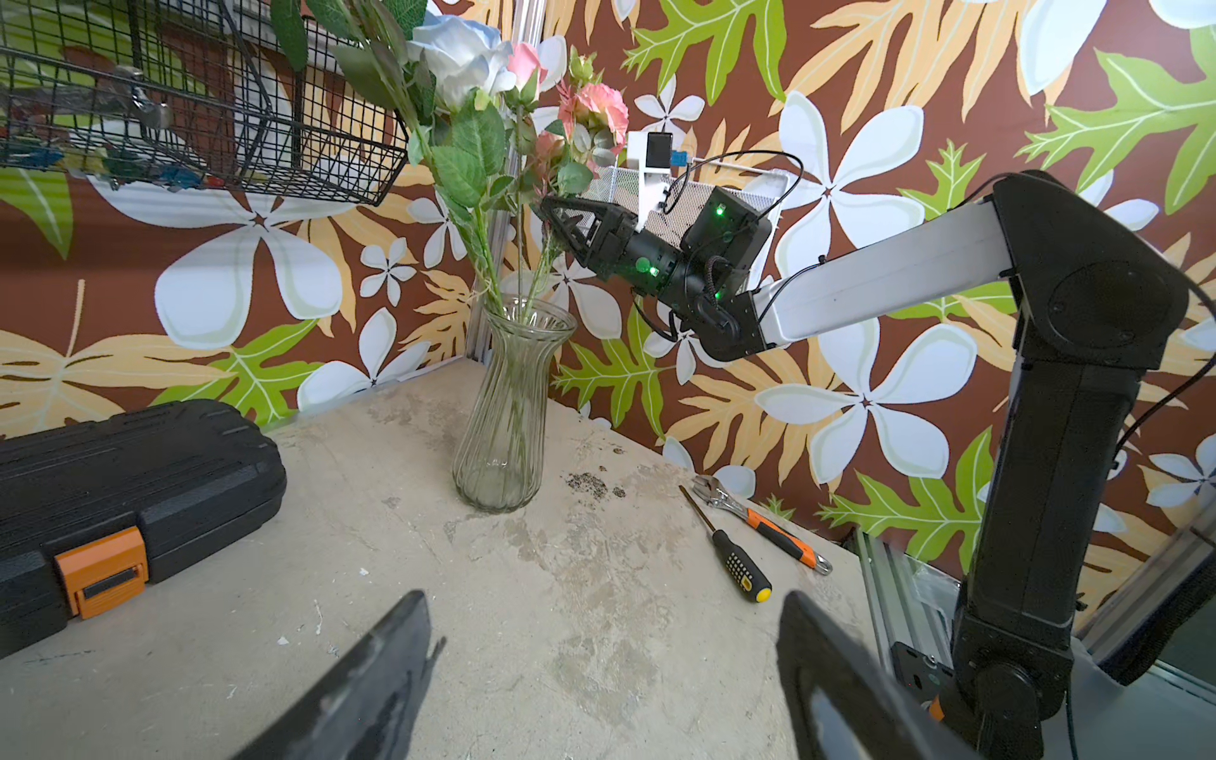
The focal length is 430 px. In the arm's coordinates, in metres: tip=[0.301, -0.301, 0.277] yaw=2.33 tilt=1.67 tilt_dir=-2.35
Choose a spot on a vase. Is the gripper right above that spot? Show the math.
Vase: pixel (500, 452)
Spot straight below the gripper: below the image
Offset right in the image ≈ -0.071 m
Offset up in the image ≈ 0.329 m
Image right, in the arm's axes = (cos(yaw), sin(yaw)) = (cos(2.33), sin(2.33)) = (-0.688, 0.725)
Image up, in the arm's axes = (-sin(yaw), cos(yaw)) = (-0.725, -0.688)
Move = offset right × image right + offset up × image up = -0.071 × (-0.688, 0.725) + 0.329 × (-0.725, -0.688) = (-0.190, -0.278) m
Target = tip + move = (0.301, -0.301) + (-0.190, -0.278) = (0.111, -0.579) m
Length of the move = √((-0.190)² + (-0.278)²) = 0.337 m
Lined up (within 0.02 m)? 0.337 ≥ 0.02, so no
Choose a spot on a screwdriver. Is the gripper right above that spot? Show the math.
Screwdriver: pixel (741, 568)
Spot straight below the gripper: below the image
Offset right in the image ≈ 0.220 m
Offset up in the image ≈ 0.307 m
Image right, in the arm's axes = (cos(yaw), sin(yaw)) = (cos(2.33), sin(2.33)) = (-0.688, 0.725)
Image up, in the arm's axes = (-sin(yaw), cos(yaw)) = (-0.725, -0.688)
Move = offset right × image right + offset up × image up = 0.220 × (-0.688, 0.725) + 0.307 × (-0.725, -0.688) = (-0.374, -0.052) m
Target = tip + move = (0.301, -0.301) + (-0.374, -0.052) = (-0.073, -0.353) m
Length of the move = √((-0.374)² + (-0.052)²) = 0.378 m
Lined up (within 0.02 m)? 0.378 ≥ 0.02, so no
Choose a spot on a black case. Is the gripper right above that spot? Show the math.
Black case: pixel (175, 468)
Spot straight below the gripper: below the image
Offset right in the image ≈ -0.301 m
Offset up in the image ≈ 0.214 m
Image right, in the arm's axes = (cos(yaw), sin(yaw)) = (cos(2.33), sin(2.33)) = (-0.688, 0.725)
Image up, in the arm's axes = (-sin(yaw), cos(yaw)) = (-0.725, -0.688)
Move = offset right × image right + offset up × image up = -0.301 × (-0.688, 0.725) + 0.214 × (-0.725, -0.688) = (0.052, -0.365) m
Target = tip + move = (0.301, -0.301) + (0.052, -0.365) = (0.353, -0.666) m
Length of the move = √(0.052² + (-0.365)²) = 0.369 m
Lined up (within 0.02 m)? 0.369 ≥ 0.02, so no
